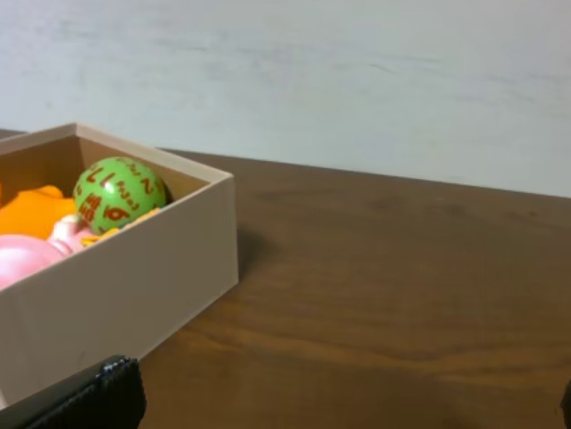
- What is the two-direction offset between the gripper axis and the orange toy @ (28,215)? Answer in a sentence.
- In gripper coordinates, pointing the fingers straight at the orange toy @ (28,215) calls for a shift of 9.7 inches left and 2.3 inches down.
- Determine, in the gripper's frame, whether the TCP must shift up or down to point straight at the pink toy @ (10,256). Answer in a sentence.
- In the end effector's frame, the vertical direction toward the pink toy @ (10,256) is down.
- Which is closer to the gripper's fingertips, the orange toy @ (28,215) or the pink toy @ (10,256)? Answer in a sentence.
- Comparing distances from the fingertips to the orange toy @ (28,215) and to the pink toy @ (10,256), the shorter one belongs to the pink toy.
